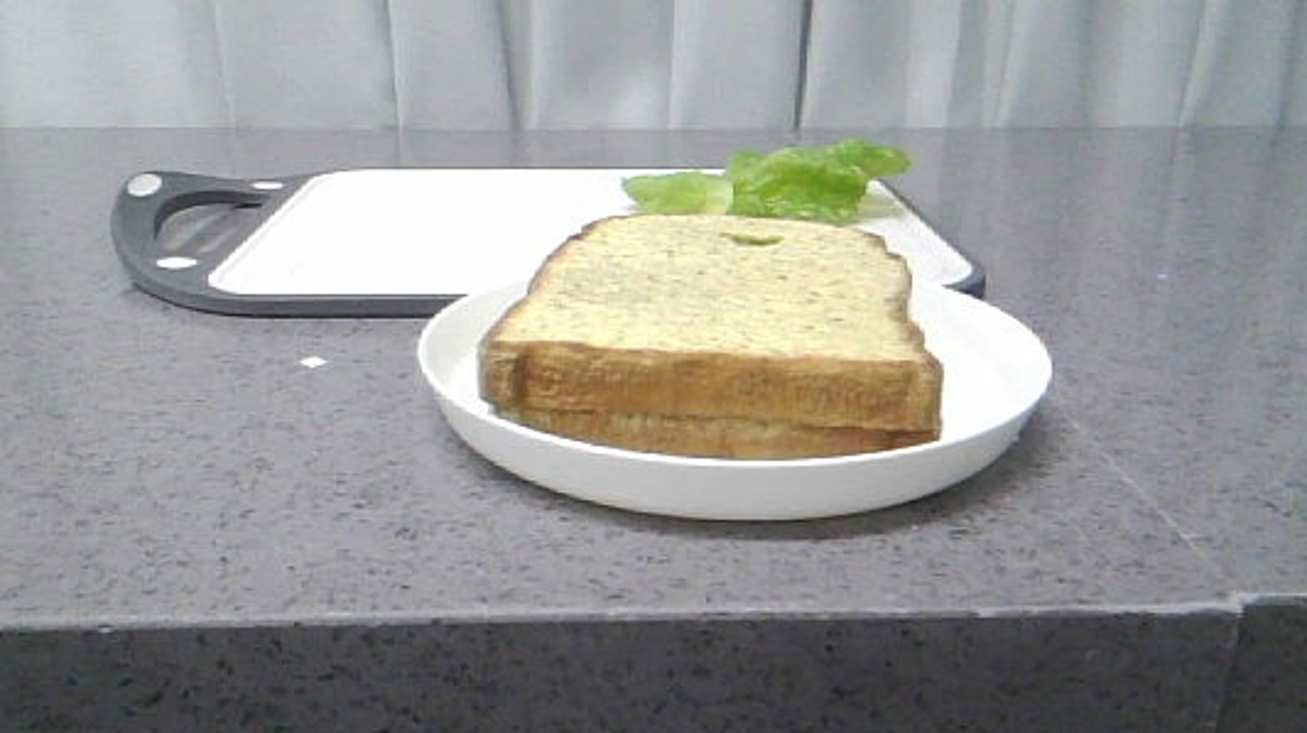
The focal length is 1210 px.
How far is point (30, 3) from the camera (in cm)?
82.4
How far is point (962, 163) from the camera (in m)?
0.87
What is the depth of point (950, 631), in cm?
26.5
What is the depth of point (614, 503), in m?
0.29
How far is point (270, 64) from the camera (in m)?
0.82
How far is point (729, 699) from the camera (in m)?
0.27
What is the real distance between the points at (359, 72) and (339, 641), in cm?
65.6
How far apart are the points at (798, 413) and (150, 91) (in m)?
0.71
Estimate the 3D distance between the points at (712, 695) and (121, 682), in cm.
13.0
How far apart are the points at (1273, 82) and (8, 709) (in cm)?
90.6
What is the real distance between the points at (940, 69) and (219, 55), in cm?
50.1
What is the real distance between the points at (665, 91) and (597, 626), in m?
0.66
